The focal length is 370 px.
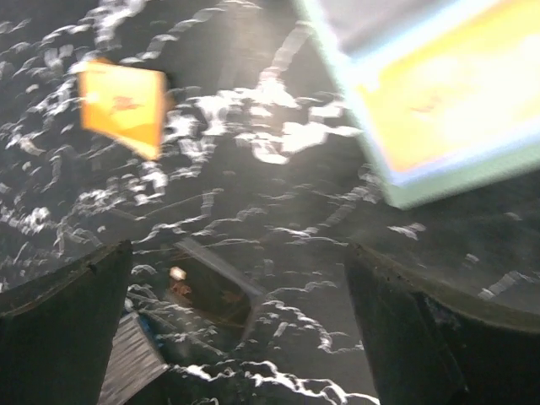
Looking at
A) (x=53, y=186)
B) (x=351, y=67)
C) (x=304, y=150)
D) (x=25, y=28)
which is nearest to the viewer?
(x=351, y=67)

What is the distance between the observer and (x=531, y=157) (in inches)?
7.16

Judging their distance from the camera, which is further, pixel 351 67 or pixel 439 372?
pixel 351 67

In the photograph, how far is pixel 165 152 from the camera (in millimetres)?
289

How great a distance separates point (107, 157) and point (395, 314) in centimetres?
29.2

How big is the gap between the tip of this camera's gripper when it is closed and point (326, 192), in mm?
106

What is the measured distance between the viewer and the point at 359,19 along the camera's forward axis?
7.63 inches

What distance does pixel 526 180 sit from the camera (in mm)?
191

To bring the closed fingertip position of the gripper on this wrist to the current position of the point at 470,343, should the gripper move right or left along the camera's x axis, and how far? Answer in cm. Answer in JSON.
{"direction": "right", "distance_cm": 5.2}

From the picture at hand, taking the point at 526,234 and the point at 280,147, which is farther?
the point at 280,147

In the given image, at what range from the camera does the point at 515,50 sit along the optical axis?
17.1 centimetres

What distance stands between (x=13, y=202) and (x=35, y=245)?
0.06m

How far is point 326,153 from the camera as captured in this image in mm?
232

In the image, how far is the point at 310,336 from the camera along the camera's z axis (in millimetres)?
275

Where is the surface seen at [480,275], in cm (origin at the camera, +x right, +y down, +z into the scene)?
(11.8, 4.1, 21.2)

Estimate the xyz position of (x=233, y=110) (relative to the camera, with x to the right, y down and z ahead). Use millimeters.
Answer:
(-26, -63, 252)

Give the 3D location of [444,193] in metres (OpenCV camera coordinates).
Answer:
(0.096, -0.005, 0.208)

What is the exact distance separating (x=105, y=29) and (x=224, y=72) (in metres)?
0.12

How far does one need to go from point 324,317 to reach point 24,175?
360 millimetres

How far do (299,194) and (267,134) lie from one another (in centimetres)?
4.5

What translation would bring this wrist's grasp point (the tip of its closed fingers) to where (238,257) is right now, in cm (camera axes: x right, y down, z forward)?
(-1.1, 2.4, 13.7)

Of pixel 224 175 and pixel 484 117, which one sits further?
pixel 224 175

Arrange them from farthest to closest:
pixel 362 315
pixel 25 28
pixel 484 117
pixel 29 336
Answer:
1. pixel 25 28
2. pixel 484 117
3. pixel 362 315
4. pixel 29 336

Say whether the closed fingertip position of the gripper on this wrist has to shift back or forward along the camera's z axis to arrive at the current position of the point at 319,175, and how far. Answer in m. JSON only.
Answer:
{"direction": "forward", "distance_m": 0.089}

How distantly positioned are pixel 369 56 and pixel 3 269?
0.54 meters

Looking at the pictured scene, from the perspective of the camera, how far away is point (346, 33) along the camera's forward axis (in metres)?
0.20

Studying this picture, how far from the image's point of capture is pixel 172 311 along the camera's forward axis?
0.34 metres
